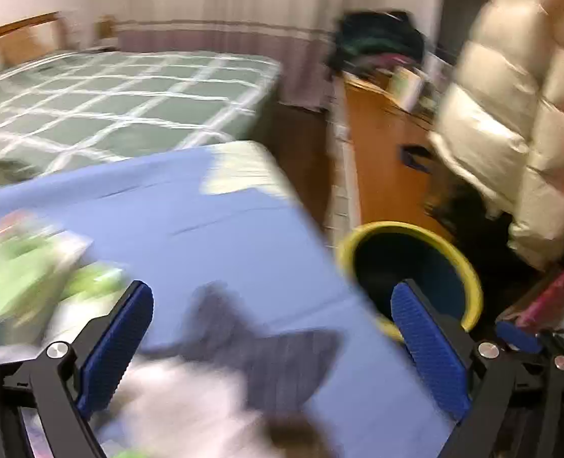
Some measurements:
In terms of distance from the camera, by what margin does the blue tablecloth near (181, 213) exceed the point at (370, 393), in cm?
approximately 14.1 cm
In terms of distance from the camera, by what margin does the point at (291, 285) exceed the point at (420, 425), in cm?
approximately 10.9 cm
In terms of distance from the camera, by what margin does the point at (75, 13) exceed the point at (71, 77), in cm?
approximately 54.5 cm
In terms of distance from the camera, by what margin does the point at (56, 123) exceed the point at (227, 454), in cm?
approximately 79.9 cm
how far apart the point at (370, 393) and the blue tablecloth near (181, 213)
[cm]
approximately 30.8 cm
